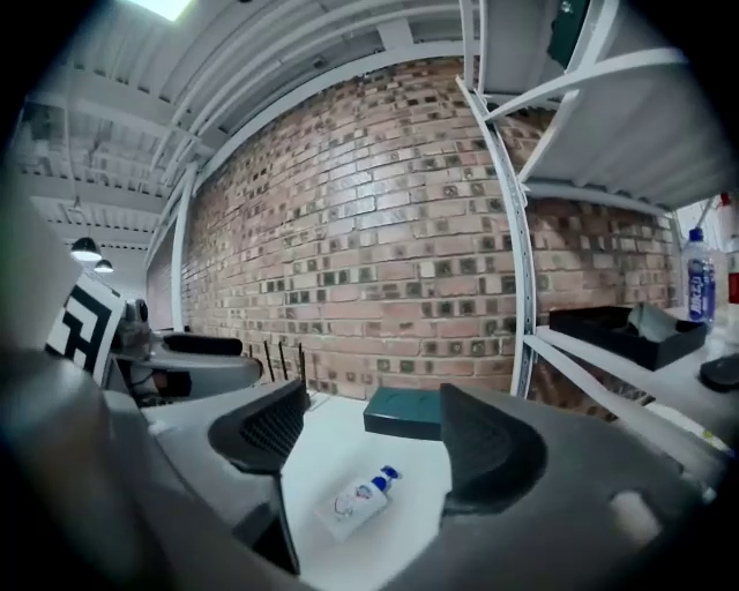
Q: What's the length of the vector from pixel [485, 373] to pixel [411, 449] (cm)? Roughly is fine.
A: 30
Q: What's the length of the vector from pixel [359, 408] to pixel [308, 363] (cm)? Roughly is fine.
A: 27
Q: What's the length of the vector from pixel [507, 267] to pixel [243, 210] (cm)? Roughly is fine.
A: 128
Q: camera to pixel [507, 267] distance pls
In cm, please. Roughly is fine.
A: 43
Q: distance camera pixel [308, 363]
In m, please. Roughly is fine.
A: 0.65
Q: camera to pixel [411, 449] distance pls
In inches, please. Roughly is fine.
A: 13
